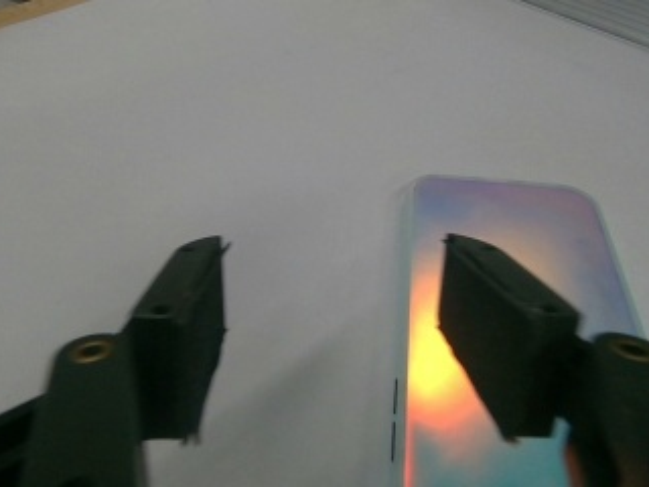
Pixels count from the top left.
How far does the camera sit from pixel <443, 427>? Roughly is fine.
Depth: 13 centimeters.
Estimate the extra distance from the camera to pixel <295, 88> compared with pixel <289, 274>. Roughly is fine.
Approximately 8 centimeters.
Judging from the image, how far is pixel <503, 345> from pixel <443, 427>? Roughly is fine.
The distance is about 6 centimeters.
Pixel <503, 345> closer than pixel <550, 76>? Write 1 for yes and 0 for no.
1
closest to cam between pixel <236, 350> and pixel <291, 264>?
Going with pixel <236, 350>.
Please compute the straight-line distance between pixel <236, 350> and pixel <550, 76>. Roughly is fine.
I'd say 23 centimeters.
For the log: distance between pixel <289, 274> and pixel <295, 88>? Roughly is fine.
It's about 13 centimeters.
